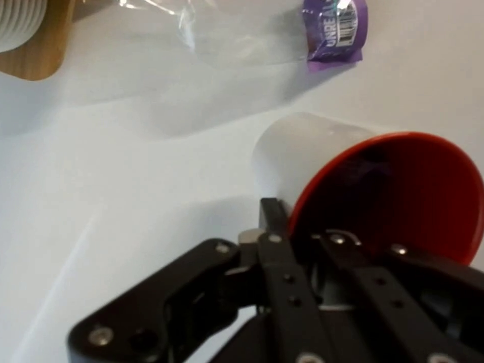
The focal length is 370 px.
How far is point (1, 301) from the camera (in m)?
0.368
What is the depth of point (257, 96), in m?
0.295
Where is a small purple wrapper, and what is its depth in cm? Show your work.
Position in the image: (337, 31)
Opposite edges: (306, 30), (367, 30)
Size in the image = 367 - 306 = 61 px
True size ≈ 4.2 cm
Distance = focal length × true size / size in the image = 370 × 4.2 / 61 = 25.5 cm
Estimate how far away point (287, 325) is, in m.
0.078
